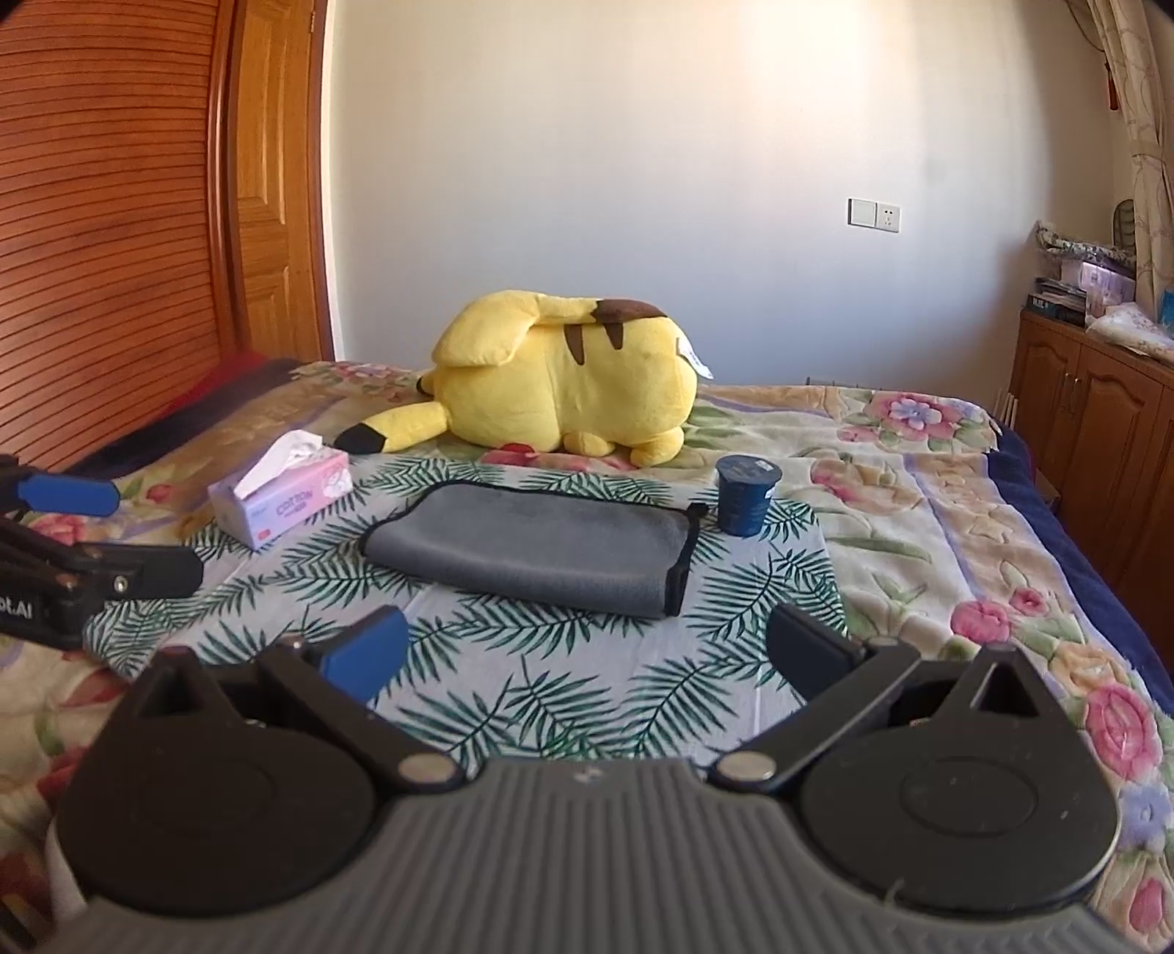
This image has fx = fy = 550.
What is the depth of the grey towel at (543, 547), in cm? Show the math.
Physical size ≈ 29.2 cm
Opposite edges: (369, 529), (689, 563)
Size in pixels = √((689 − 369)² + (563 − 529)²) = 322 px
Depth = focal length × physical size / size in pixels = 550 × 29.2 / 322 = 49.9 cm
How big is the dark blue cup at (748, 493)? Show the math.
Physical size ≈ 8.2 cm
Opposite edges: (748, 456), (748, 536)
Size in pixels = 536 − 456 = 80 px
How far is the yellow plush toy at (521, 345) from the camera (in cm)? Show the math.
Physical size ≈ 21.2 cm
Opposite edges: (518, 442), (524, 292)
Size in pixels = √((524 − 518)² + (442 − 292)²) = 150 px
Depth = focal length × physical size / size in pixels = 550 × 21.2 / 150 = 77.7 cm
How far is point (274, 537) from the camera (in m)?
0.50
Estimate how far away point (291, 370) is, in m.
1.00
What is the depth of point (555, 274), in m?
1.66
